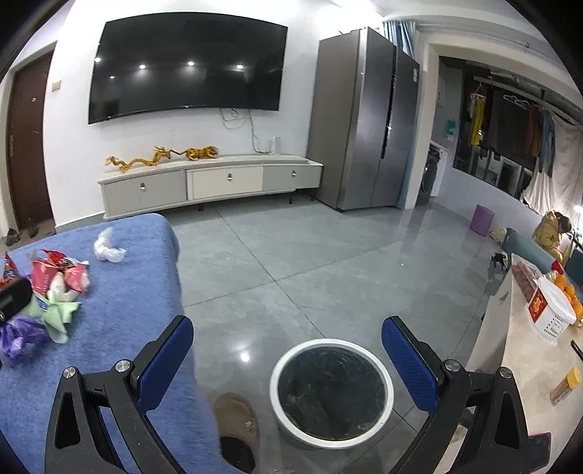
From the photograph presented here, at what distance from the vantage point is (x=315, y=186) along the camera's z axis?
2.008m

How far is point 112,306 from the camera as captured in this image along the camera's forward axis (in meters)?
0.218

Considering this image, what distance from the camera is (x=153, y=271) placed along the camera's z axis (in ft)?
0.945

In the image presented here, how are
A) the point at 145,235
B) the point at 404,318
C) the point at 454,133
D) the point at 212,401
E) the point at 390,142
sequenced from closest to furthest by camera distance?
the point at 145,235 → the point at 212,401 → the point at 404,318 → the point at 390,142 → the point at 454,133

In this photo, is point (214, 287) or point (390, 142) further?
point (390, 142)

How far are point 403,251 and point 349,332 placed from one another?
92.8 cm

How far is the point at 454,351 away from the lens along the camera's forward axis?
28.18 inches

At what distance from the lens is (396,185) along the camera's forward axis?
2.140 m

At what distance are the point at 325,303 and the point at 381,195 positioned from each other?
5.262 ft

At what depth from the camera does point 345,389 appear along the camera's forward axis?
0.484 metres

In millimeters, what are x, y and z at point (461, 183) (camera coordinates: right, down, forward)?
(2726, -1102, 2596)

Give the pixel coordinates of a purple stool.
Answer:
(481, 218)

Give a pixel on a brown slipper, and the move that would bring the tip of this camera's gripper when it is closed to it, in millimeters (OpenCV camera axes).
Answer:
[237,423], offset (-125, 379, 294)

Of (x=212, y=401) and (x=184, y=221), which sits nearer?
(x=212, y=401)

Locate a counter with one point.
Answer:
(528,364)

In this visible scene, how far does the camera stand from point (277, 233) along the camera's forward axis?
1445 millimetres

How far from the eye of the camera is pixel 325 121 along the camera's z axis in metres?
1.745

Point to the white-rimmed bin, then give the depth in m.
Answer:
(332, 394), 0.505 m

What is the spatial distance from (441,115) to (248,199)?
11.012 ft

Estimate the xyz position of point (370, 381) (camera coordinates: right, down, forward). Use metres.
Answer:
(0.185, 0.287, 0.422)

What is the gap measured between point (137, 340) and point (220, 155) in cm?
177.3
